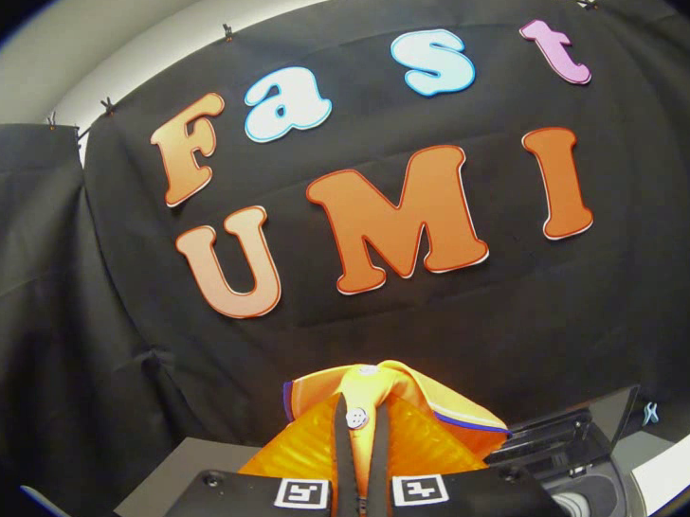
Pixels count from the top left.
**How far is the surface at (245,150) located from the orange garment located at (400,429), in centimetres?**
approx. 81.8 cm

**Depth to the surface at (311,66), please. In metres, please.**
approx. 0.671 m

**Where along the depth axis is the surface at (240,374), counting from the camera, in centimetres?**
approx. 89.6 cm

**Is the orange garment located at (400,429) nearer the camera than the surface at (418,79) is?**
yes

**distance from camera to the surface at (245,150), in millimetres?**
approx. 746 mm

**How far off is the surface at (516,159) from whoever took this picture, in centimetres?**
approx. 62.1 cm

